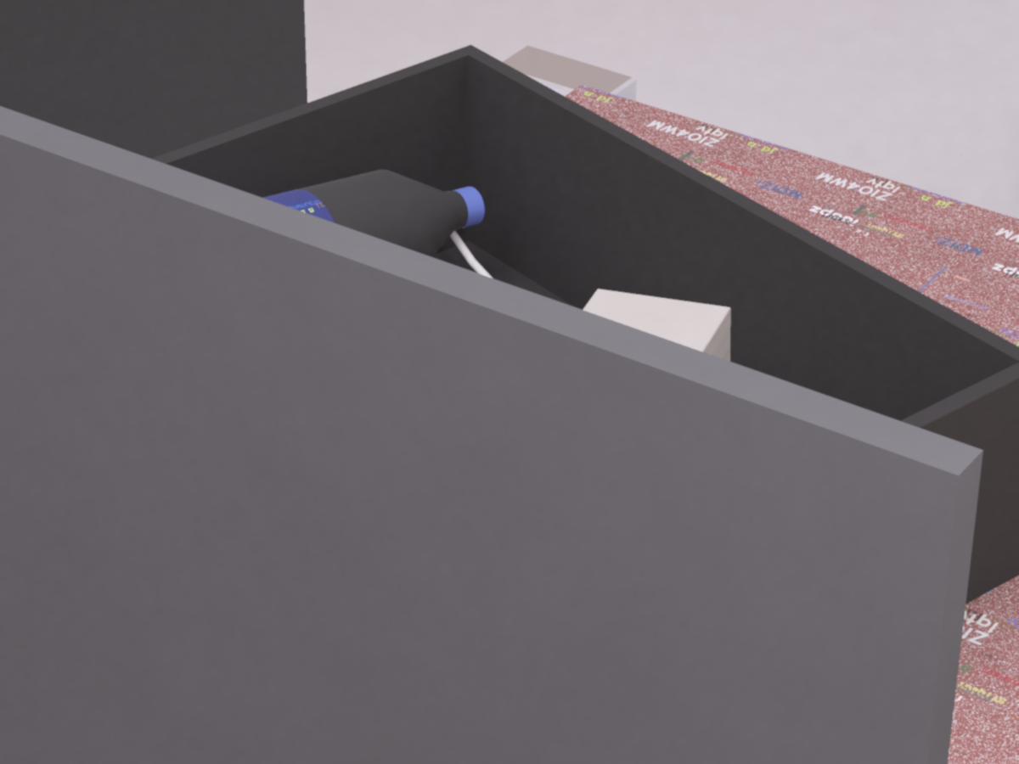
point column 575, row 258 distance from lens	228 cm
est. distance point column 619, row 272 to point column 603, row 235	3 cm
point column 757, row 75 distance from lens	464 cm
